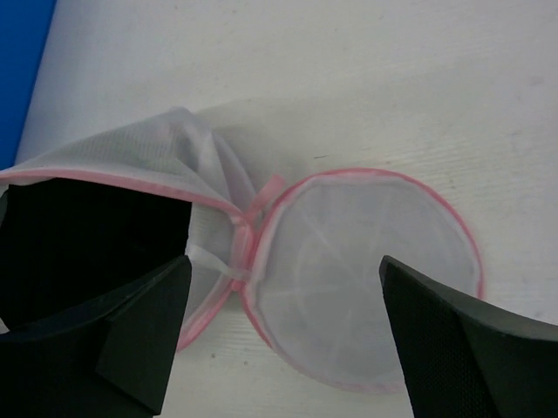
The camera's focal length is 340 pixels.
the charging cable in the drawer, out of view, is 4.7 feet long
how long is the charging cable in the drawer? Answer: 4.7 feet
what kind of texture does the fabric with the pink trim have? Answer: it looks like a thin, see-through white mesh.
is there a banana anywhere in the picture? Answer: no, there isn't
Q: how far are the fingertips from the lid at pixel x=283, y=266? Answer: About 131 mm straight-line.
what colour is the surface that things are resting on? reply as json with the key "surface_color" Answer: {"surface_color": "white"}
